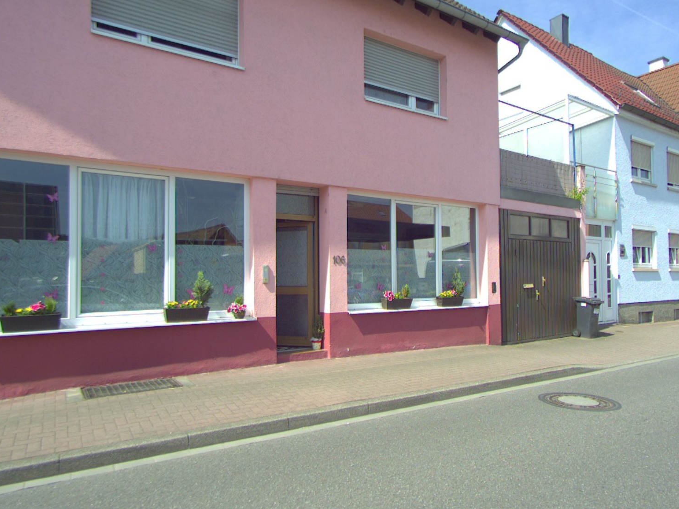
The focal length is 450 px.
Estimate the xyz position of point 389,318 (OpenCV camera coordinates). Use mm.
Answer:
(880, 1086, 8019)

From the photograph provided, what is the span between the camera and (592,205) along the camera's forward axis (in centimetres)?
1261

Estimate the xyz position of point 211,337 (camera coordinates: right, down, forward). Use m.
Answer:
(-1.79, 1.10, 6.25)

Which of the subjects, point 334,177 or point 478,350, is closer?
point 334,177

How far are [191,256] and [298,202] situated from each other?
200 cm

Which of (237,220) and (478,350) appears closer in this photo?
(237,220)

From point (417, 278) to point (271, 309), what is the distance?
3244 millimetres

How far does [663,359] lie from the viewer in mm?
8244

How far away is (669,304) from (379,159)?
1312 cm

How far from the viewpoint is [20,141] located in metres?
5.09

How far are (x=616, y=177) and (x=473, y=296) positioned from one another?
7291 millimetres

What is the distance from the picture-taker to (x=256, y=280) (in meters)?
6.68

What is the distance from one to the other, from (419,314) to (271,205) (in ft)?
11.3

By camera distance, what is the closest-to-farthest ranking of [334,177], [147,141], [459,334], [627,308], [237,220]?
[147,141] → [237,220] → [334,177] → [459,334] → [627,308]

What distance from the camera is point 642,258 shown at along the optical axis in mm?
14837

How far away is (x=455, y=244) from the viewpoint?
9842 millimetres

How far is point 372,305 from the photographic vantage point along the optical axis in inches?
315

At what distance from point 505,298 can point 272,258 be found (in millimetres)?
5587

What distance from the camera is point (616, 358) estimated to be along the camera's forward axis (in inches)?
327

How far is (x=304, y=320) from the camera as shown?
8.15m

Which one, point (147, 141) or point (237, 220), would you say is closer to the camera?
point (147, 141)

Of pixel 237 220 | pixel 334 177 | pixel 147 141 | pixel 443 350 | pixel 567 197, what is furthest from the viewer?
pixel 567 197

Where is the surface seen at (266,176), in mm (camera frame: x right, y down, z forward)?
(-1094, -1111, 6732)
